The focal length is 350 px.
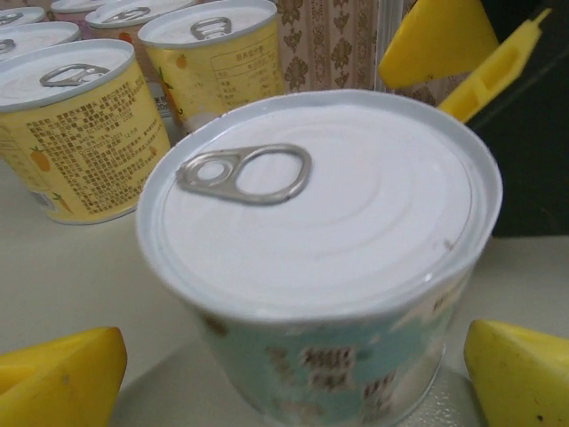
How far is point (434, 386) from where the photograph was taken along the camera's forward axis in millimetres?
97

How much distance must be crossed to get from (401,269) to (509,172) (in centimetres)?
5.3

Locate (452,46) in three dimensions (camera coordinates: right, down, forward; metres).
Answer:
(0.086, -0.087, 0.179)

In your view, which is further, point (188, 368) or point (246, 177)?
point (188, 368)

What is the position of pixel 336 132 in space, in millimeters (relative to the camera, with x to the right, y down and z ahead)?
(12, -19, 82)

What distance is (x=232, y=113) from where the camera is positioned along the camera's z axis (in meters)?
0.091

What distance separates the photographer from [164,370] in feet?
0.360

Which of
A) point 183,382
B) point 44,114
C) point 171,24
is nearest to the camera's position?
point 183,382

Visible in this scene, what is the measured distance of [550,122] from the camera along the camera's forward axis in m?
0.077

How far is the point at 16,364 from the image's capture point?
71mm

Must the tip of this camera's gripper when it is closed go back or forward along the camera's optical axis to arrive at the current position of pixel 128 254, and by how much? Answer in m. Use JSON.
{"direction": "forward", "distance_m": 0.056}

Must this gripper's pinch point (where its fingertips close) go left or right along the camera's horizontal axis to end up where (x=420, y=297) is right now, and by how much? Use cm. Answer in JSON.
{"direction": "right", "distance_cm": 1.9}

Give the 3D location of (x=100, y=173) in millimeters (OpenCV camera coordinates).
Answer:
(-84, -18, 154)

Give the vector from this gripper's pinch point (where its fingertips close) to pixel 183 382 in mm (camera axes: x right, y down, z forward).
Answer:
(-34, 18, 13)

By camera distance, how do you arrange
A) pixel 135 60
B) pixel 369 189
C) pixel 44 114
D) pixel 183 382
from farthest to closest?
1. pixel 135 60
2. pixel 44 114
3. pixel 183 382
4. pixel 369 189

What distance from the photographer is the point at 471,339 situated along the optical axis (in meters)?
0.091

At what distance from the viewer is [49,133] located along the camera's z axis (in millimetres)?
136

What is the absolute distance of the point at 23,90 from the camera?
14.5 centimetres

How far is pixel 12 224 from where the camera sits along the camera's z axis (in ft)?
0.569

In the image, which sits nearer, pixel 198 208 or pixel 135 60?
pixel 198 208

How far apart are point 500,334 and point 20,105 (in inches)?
6.71

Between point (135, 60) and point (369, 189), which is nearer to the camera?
point (369, 189)

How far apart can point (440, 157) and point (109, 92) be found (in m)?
0.133

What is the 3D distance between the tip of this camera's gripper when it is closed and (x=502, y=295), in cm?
7.3

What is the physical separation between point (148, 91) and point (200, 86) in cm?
2.5

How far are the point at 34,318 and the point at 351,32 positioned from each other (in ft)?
2.818

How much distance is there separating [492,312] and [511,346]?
0.039 metres
